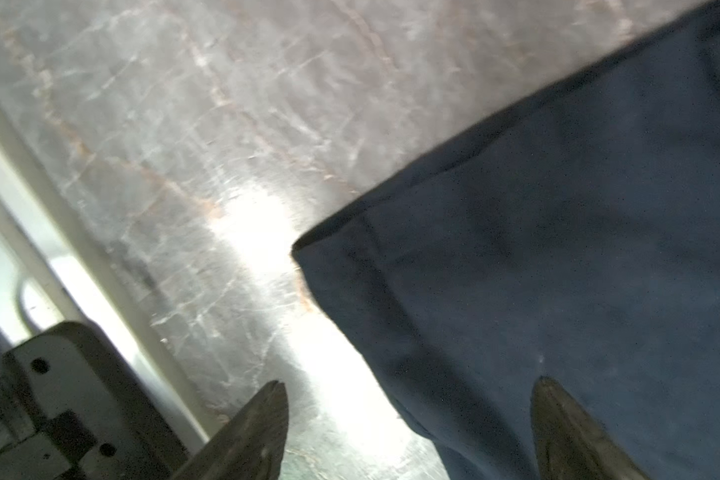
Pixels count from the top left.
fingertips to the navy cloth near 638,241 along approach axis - 2.7in.
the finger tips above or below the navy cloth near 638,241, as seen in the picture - Below.
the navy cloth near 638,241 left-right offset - Right by 4.2in.
